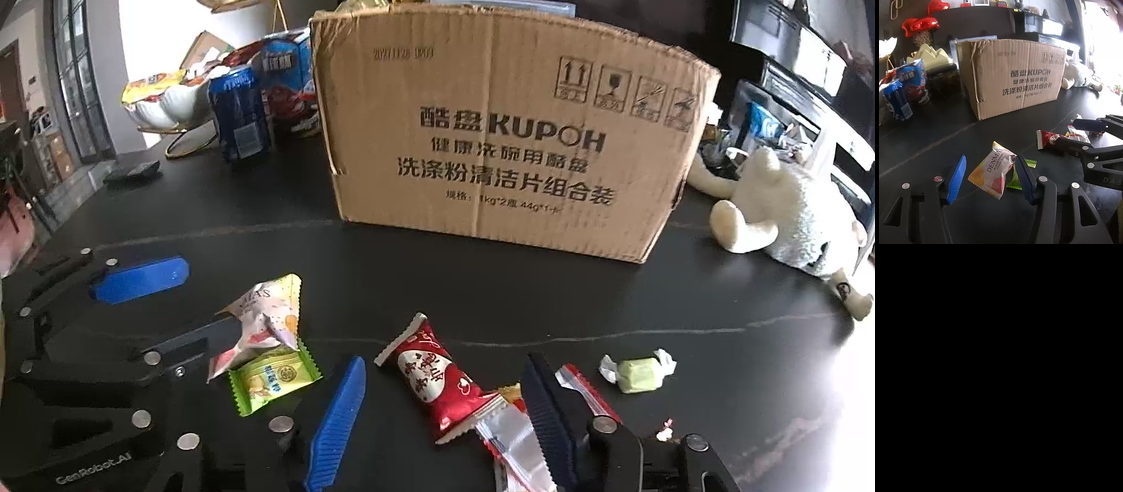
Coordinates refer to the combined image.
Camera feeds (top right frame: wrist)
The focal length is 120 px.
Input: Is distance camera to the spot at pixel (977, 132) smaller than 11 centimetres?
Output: No
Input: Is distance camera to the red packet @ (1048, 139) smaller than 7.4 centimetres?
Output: No
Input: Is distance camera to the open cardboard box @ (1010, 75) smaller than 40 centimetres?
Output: Yes
